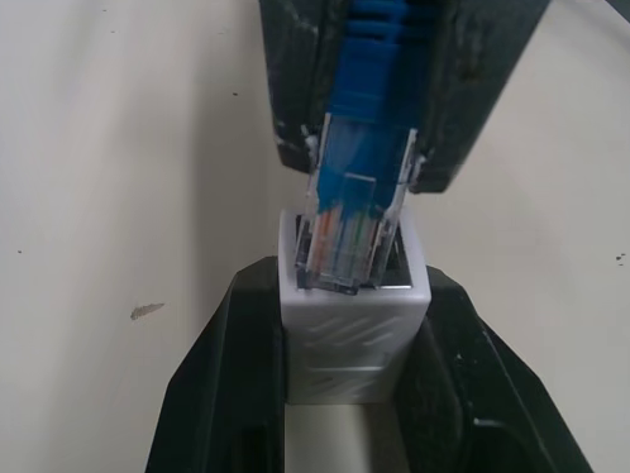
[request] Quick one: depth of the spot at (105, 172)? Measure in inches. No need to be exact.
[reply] The camera is separated from the spot at (105, 172) by 5 inches.
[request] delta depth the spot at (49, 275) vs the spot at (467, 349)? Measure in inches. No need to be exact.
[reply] The depth of the spot at (49, 275) minus the depth of the spot at (467, 349) comes out to 2 inches.
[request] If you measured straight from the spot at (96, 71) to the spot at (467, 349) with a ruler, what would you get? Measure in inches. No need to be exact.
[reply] Between the spot at (96, 71) and the spot at (467, 349), the distance is 6 inches.
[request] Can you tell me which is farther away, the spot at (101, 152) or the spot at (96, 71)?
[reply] For the spot at (101, 152) versus the spot at (96, 71), the deeper object is the spot at (96, 71).
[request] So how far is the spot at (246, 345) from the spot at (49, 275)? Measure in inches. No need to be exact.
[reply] The segment joining the spot at (246, 345) and the spot at (49, 275) has a length of 3 inches.
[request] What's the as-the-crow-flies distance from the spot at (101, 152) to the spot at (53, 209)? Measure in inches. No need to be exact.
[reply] A string stretched from the spot at (101, 152) to the spot at (53, 209) would measure 1 inch.
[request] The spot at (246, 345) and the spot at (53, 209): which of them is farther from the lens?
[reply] Checking the spot at (246, 345) against the spot at (53, 209), the farther from the camera turns out to be the spot at (53, 209).
